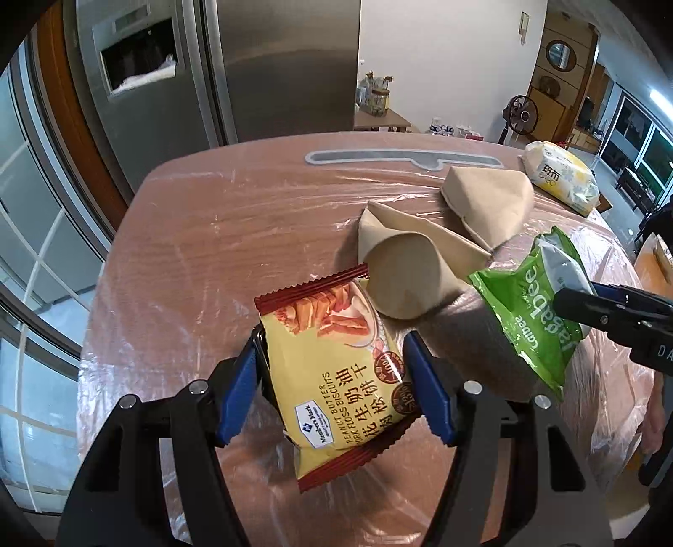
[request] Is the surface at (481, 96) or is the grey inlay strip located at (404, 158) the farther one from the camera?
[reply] The surface at (481, 96), I'd say.
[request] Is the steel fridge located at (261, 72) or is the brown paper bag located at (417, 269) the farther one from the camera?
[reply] The steel fridge, I'd say.
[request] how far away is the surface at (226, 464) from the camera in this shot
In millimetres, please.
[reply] Its depth is about 104 millimetres.
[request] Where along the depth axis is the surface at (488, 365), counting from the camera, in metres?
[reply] Roughly 0.139 metres.
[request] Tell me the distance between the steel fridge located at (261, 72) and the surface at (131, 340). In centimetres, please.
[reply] That's roughly 77.4 centimetres.
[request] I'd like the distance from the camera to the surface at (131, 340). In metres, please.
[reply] Roughly 0.140 metres from the viewpoint.
